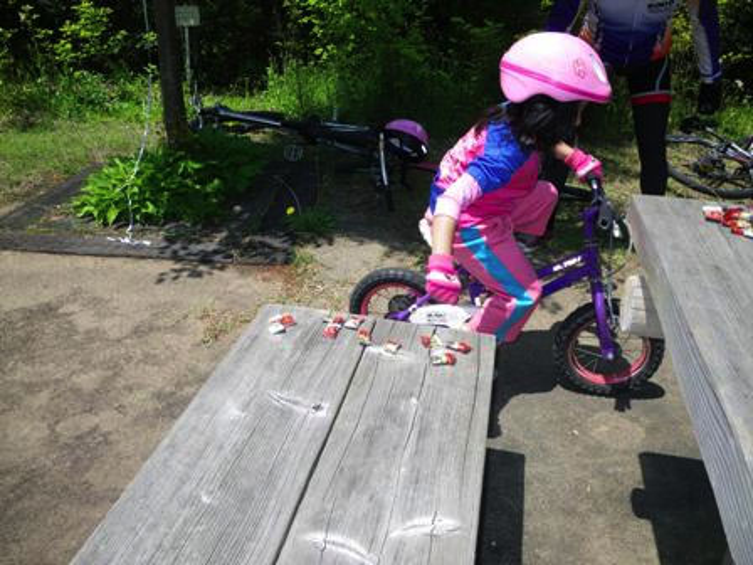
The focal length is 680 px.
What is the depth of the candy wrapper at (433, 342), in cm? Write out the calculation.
Endpoints: (420, 342), (443, 342)
Physical size ≈ 7.3 cm
Size in the image = 443 − 420 = 23 px
Depth = focal length × physical size / size in the image = 680 × 7.3 / 23 = 215.8 cm
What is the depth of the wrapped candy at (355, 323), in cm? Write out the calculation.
Endpoints: (344, 322), (364, 322)
Physical size ≈ 6.8 cm
Size in the image = 364 − 344 = 20 px
Depth = focal length × physical size / size in the image = 680 × 6.8 / 20 = 231.2 cm
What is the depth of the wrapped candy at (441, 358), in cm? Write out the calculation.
Endpoints: (430, 358), (456, 358)
Physical size ≈ 8.4 cm
Size in the image = 456 − 430 = 26 px
Depth = focal length × physical size / size in the image = 680 × 8.4 / 26 = 219.7 cm
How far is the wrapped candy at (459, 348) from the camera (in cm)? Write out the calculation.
Endpoints: (448, 344), (471, 349)
Physical size ≈ 7.9 cm
Size in the image = √((471 − 448)² + (349 − 344)²) = 24 px
Depth = focal length × physical size / size in the image = 680 × 7.9 / 24 = 223.8 cm
